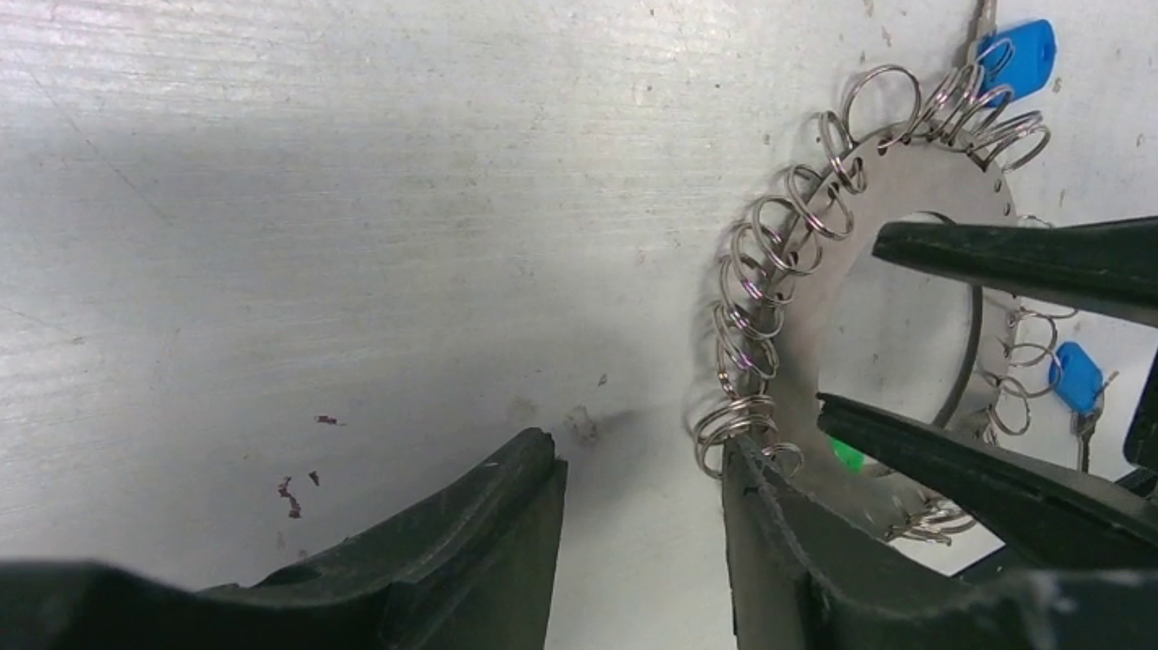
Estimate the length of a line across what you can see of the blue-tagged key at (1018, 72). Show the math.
Real size: about 2.2 cm
Opposite edges: (1015, 25), (1021, 98)
Size in the image = sqrt((1021 - 1015)^2 + (98 - 25)^2) = 73 px
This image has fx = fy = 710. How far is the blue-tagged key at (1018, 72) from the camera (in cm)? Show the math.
Depth = focal length * real size / size in the image = 710 * 2.2 / 73 = 21.4 cm
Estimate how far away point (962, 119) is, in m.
0.21
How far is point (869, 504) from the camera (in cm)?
22.9
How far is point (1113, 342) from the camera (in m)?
0.33
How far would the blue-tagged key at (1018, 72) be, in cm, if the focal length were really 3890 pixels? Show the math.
Depth = focal length * real size / size in the image = 3890 * 2.2 / 73 = 117.2 cm
